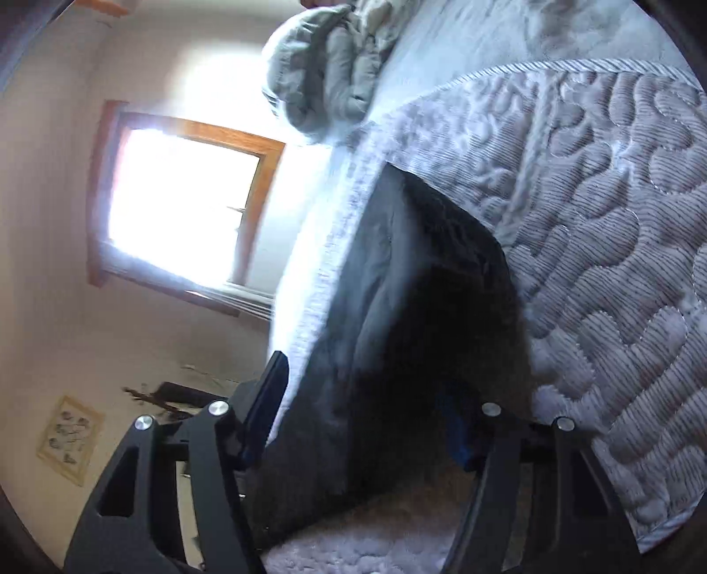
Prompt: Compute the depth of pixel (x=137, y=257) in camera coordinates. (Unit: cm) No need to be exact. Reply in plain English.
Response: It's 190 centimeters away.

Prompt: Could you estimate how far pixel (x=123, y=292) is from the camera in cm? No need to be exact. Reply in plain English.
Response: Roughly 211 centimeters.

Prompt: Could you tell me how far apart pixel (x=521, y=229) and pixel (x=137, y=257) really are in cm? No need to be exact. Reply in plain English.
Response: Estimated: 277 centimeters.

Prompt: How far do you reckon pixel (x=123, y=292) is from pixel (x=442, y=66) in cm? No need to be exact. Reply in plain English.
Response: Just about 322 centimeters.

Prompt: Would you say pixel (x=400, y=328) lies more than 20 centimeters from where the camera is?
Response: no

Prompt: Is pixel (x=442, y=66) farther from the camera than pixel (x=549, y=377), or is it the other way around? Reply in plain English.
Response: Pixel (x=442, y=66) is the more distant one.

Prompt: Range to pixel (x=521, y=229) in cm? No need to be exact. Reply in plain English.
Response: About 11 centimeters.

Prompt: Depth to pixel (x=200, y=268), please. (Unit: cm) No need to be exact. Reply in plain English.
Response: About 227 centimeters from the camera.

